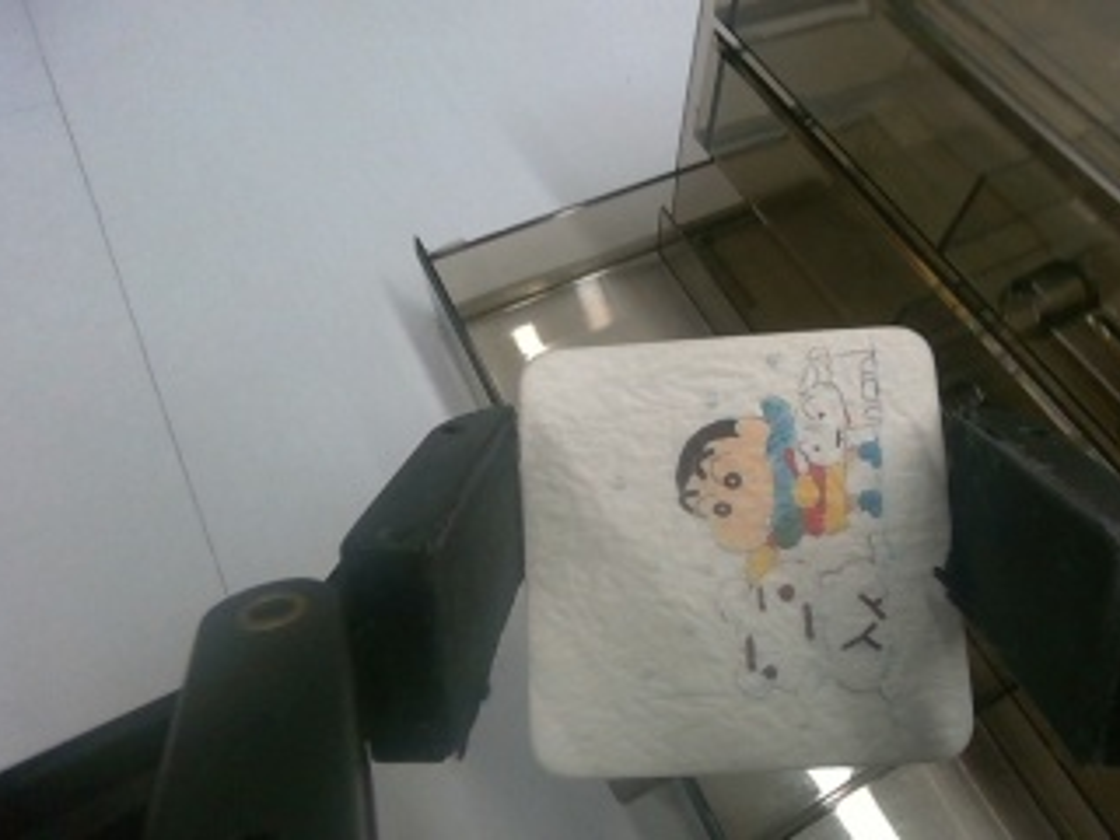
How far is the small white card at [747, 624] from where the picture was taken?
Estimated at 8.5 centimetres.
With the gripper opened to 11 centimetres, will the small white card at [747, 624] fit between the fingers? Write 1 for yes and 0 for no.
1
